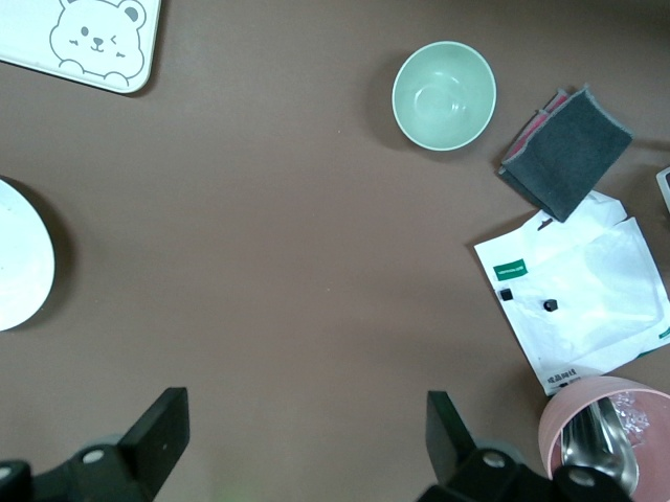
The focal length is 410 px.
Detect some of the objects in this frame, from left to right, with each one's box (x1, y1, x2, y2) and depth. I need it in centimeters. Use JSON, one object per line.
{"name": "white bear tray", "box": [0, 0, 160, 93], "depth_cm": 49.9}
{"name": "white plate", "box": [0, 180, 54, 330], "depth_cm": 55.0}
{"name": "green bowl", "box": [393, 42, 496, 151], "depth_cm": 50.1}
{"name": "white plastic bag", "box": [475, 191, 670, 394], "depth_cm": 56.7}
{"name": "dark green cloth", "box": [498, 88, 632, 222], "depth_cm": 51.6}
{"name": "metal spoon", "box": [561, 397, 639, 495], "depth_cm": 55.6}
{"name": "clear plastic wrapper", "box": [610, 392, 649, 448], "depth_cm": 57.4}

